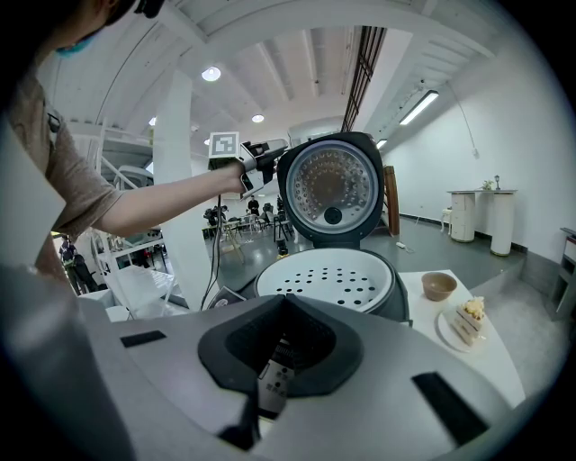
How far away does pixel [272, 123] sit from the point where this was shot? I need it in cm. Tell me briefly. -> I'd say 603.5 cm.
What's the depth to pixel [246, 256]? I need it in cm. Tell me briefly. -> Close to 266.8 cm.
How far does the camera sit from pixel [242, 150]? I need it in cm. Tell me briefly. -> It's roughly 25.6 cm from the lens.
Give me the depth of pixel [293, 120]. I need it in cm. Tell me briefly. -> Maybe 581.8 cm.
From this vantage point, how far off is pixel [186, 163]? I need it in cm. Tell me briefly. -> Roughly 91.8 cm.
